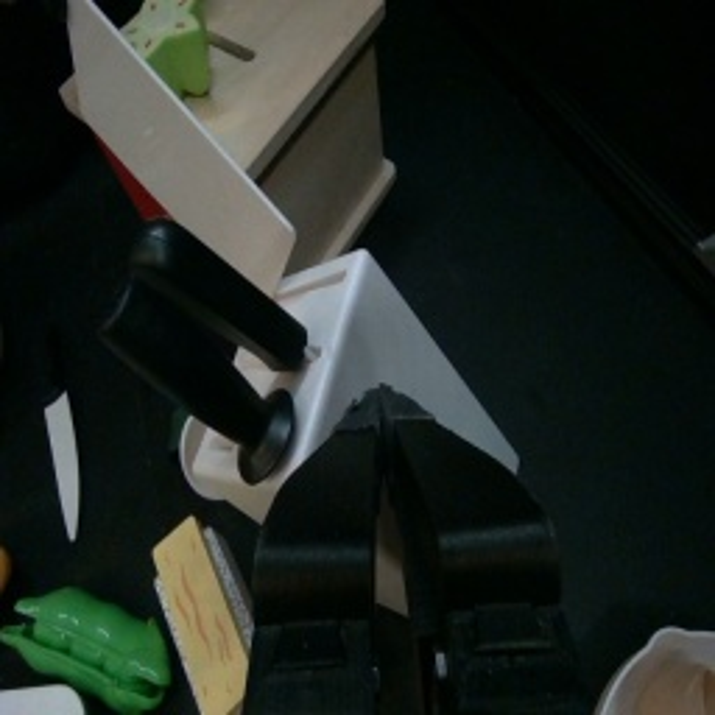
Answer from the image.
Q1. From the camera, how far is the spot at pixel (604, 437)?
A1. approx. 225 millimetres

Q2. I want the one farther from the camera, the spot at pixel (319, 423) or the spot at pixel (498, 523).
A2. the spot at pixel (319, 423)

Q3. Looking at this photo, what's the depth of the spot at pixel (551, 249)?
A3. approx. 278 millimetres

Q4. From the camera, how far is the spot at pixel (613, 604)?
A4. approx. 194 millimetres

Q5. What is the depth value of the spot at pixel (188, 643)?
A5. approx. 193 millimetres

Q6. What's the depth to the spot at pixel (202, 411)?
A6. approx. 104 millimetres

